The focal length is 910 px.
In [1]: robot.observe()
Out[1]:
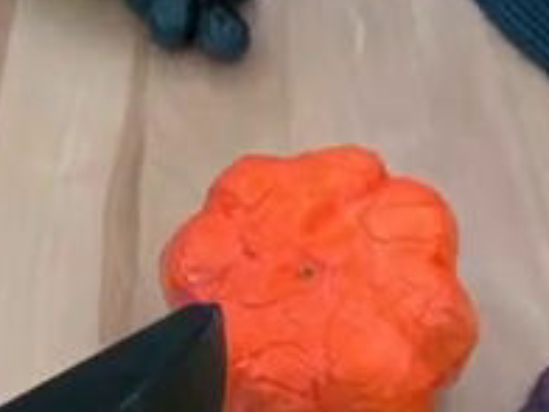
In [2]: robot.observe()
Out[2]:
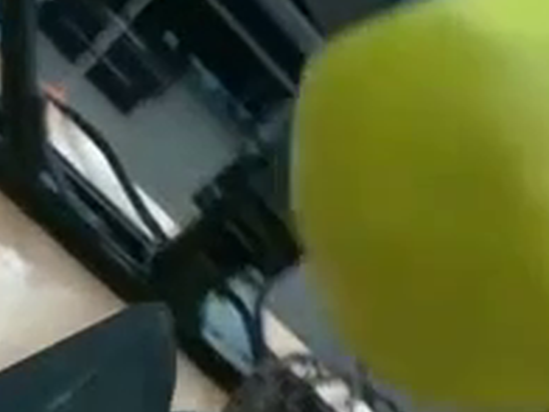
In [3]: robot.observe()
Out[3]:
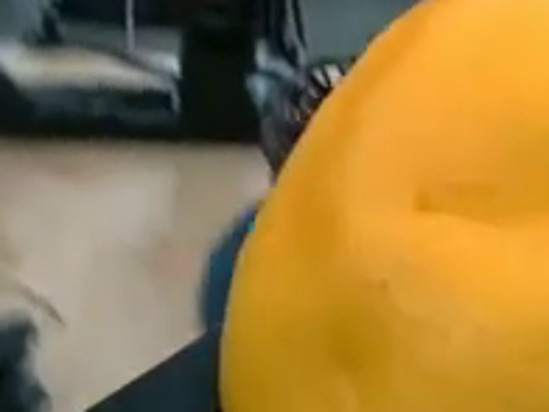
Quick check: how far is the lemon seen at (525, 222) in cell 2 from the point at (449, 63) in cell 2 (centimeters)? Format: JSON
{"estimate_cm": 2.4}
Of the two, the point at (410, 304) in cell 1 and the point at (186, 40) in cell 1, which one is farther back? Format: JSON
{"estimate": "point at (186, 40) in cell 1"}
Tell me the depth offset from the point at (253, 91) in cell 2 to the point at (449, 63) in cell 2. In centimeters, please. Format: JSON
{"estimate_cm": -375.5}
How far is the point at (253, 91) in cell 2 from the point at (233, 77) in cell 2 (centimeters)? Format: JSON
{"estimate_cm": 10.3}
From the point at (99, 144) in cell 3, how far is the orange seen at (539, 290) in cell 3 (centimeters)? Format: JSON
{"estimate_cm": 60.4}
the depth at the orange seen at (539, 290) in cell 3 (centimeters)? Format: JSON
{"estimate_cm": 6.6}
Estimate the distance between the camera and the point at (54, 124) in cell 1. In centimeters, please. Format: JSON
{"estimate_cm": 29.9}
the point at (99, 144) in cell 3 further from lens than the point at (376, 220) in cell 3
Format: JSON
{"estimate": true}
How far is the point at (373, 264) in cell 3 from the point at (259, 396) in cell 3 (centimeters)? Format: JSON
{"estimate_cm": 1.6}
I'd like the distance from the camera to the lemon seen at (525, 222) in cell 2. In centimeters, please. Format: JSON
{"estimate_cm": 11.8}
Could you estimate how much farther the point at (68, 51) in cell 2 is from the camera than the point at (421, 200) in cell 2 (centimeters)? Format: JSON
{"estimate_cm": 331.6}
